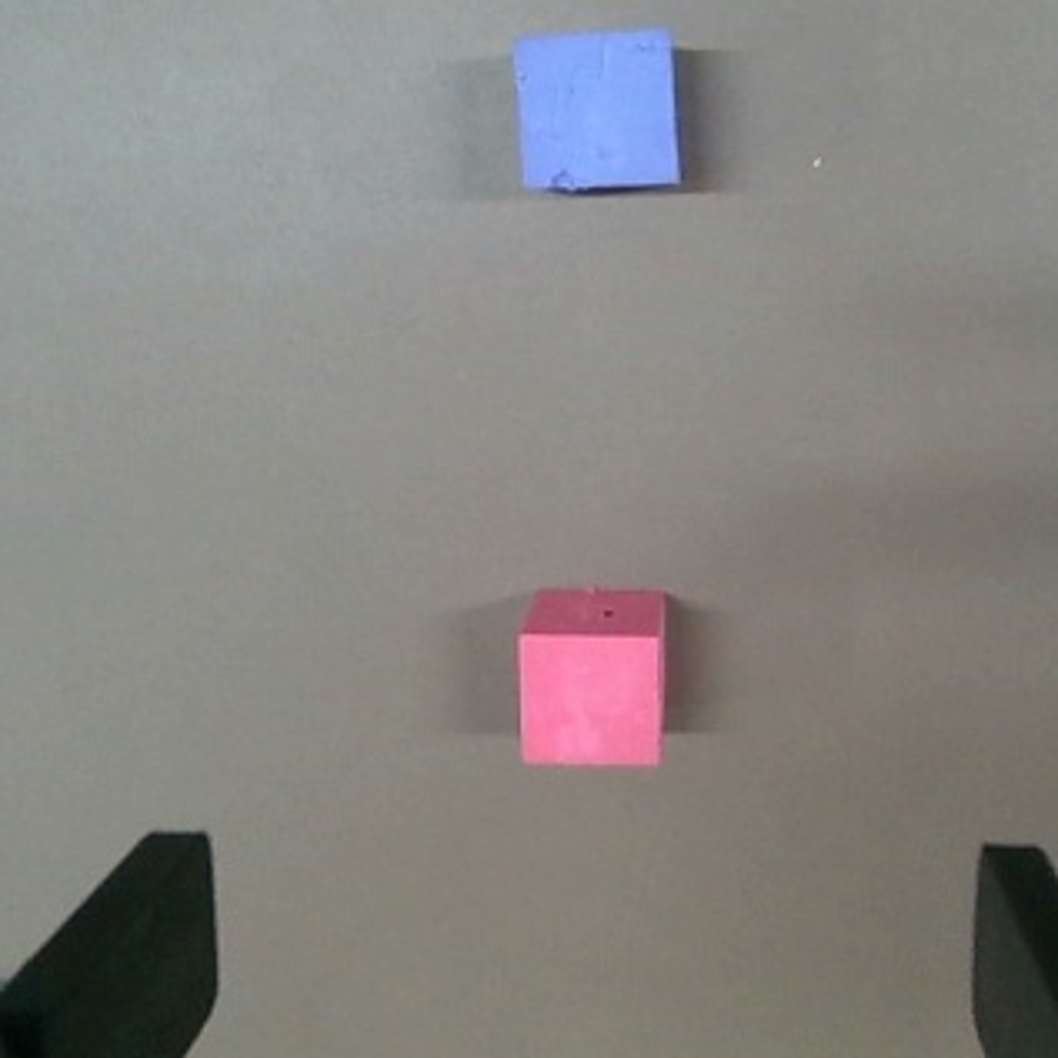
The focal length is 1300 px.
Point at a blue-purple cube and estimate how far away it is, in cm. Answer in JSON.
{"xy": [595, 88], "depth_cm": 50.5}
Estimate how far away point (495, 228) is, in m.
0.572
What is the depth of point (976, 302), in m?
0.574
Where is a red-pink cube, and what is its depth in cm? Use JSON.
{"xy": [589, 645], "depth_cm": 54.9}
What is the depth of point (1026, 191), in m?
0.564
